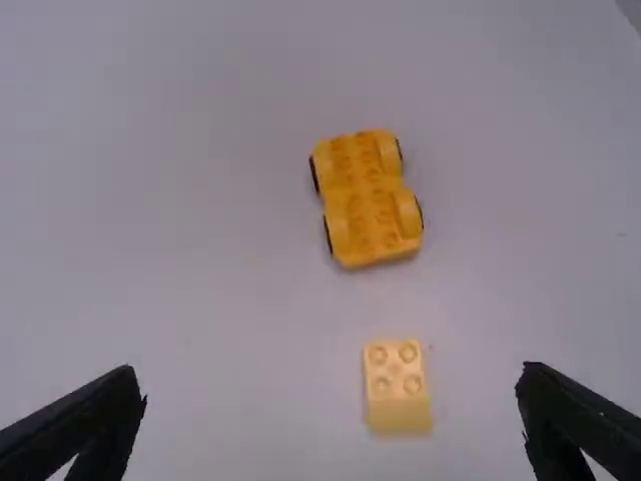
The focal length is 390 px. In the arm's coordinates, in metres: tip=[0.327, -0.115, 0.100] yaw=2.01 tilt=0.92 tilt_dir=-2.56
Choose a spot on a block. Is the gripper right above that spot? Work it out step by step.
Block: at (399, 387)
Going straight down, the gripper lands at: (375, 411)
Gap right in the picture ≈ 0.013 m
Gap up in the picture ≈ 0.012 m
Picture right, in the arm's axes = (cos(yaw), sin(yaw)) = (cos(2.01), sin(2.01)) = (-0.425, 0.905)
Picture up, in the arm's axes = (-sin(yaw), cos(yaw)) = (-0.905, -0.425)
Move = gap right * picture right + gap up * picture up = 0.013 * (-0.425, 0.905) + 0.012 * (-0.905, -0.425) = (-0.016, 0.007) m
Target = tip + move = (0.327, -0.115) + (-0.016, 0.007) = (0.311, -0.108) m
Length of the move = sqrt((-0.016)^2 + 0.007^2) = 0.017 m
Lined up (within 0.02 m)? 0.017 < 0.02, so yes
